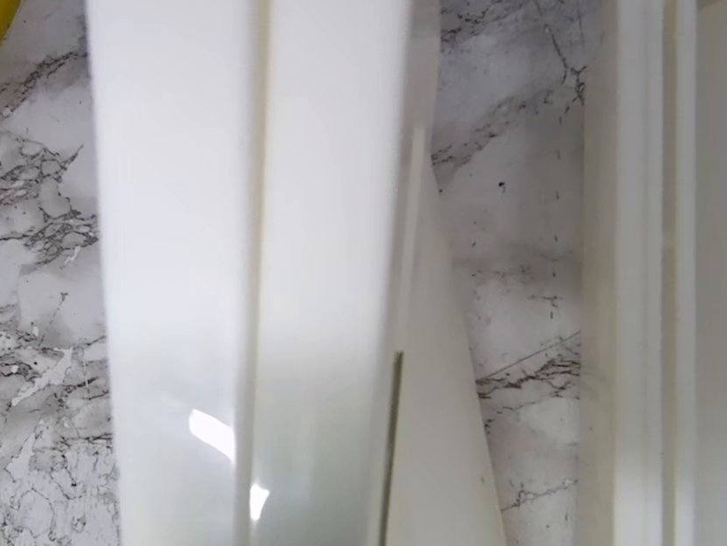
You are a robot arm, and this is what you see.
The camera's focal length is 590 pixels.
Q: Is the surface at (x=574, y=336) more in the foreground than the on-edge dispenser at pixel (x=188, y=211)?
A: nope
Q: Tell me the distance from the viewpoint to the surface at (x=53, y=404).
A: 27.9cm
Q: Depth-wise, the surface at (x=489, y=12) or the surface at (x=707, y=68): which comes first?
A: the surface at (x=707, y=68)
